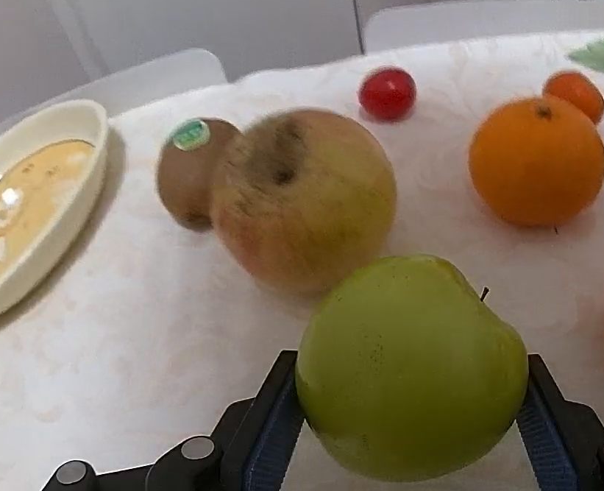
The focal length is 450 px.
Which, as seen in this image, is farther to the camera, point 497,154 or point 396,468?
point 497,154

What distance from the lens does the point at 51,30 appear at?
1015 mm

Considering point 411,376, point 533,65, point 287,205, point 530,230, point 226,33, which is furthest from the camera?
point 226,33

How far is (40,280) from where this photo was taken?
0.23 m

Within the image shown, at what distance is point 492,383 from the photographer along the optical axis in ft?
0.27

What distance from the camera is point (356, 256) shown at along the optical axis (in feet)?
0.51

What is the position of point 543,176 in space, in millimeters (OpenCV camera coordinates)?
(90, -27, 152)

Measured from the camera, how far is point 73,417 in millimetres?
180

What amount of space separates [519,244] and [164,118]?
0.831 ft

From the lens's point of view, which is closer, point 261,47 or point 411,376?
point 411,376

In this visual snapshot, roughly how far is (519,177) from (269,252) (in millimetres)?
97

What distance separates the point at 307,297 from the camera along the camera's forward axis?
18.7 centimetres

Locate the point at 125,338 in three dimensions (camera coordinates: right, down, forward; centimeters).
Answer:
(-8.5, 4.2, 19.9)

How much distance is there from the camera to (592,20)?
0.807 ft

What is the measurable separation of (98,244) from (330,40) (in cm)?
106.1

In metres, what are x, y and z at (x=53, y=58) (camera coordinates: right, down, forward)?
(-0.715, -0.491, 1.035)

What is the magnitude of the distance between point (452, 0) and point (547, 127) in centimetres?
77.5

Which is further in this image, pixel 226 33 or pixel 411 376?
pixel 226 33

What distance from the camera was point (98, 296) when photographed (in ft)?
0.73

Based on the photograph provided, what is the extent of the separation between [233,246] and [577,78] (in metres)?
0.19

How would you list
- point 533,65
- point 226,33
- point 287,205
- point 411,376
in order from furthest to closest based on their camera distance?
point 226,33 > point 533,65 > point 287,205 > point 411,376

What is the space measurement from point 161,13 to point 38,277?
3.562ft

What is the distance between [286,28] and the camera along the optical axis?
111.5cm
